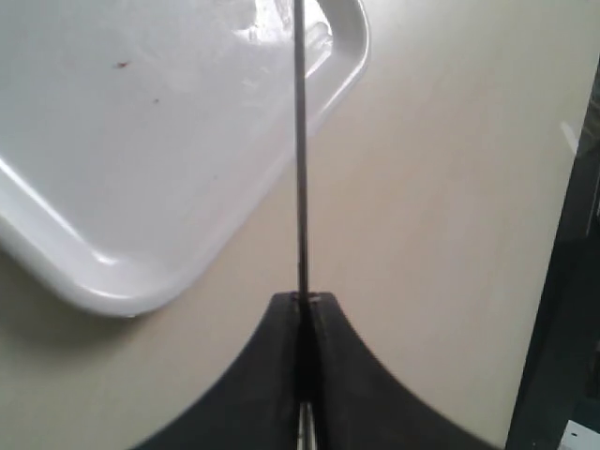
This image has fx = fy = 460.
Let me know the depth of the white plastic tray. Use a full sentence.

The estimated depth of the white plastic tray from the camera is 160 millimetres.

